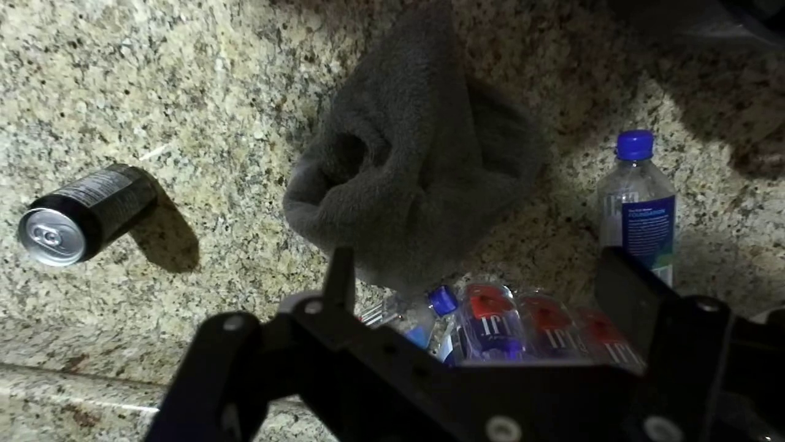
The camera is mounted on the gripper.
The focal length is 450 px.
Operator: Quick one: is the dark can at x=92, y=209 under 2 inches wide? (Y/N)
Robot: N
